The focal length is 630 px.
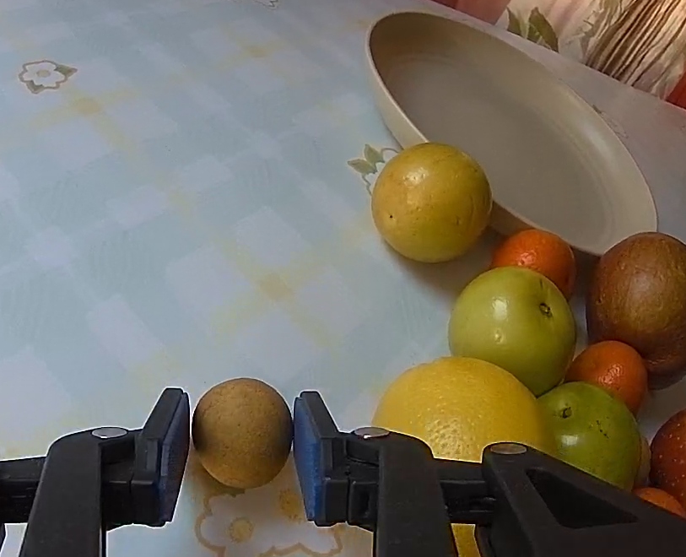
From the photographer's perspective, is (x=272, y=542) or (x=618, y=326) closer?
(x=272, y=542)

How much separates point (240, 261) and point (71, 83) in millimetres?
110

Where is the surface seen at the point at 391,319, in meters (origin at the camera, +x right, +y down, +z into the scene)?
(0.018, 0.015, 0.235)

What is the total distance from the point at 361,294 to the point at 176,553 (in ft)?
0.388

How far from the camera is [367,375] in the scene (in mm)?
214

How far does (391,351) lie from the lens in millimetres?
226

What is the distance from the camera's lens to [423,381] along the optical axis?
0.556 feet

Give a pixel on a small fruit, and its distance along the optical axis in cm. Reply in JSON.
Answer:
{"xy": [242, 432], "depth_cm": 14.4}

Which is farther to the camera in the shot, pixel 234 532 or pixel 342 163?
pixel 342 163

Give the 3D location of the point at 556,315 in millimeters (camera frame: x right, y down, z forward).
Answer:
(75, 13, 213)

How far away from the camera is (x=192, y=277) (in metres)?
0.207

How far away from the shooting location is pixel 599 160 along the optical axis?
15.09 inches

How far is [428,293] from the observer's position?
0.253 m

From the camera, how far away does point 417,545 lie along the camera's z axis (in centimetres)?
7.3

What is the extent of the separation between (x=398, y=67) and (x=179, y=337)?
22.6 cm

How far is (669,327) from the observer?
0.232 m

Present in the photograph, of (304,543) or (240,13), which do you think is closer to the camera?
(304,543)

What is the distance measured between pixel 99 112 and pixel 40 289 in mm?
92
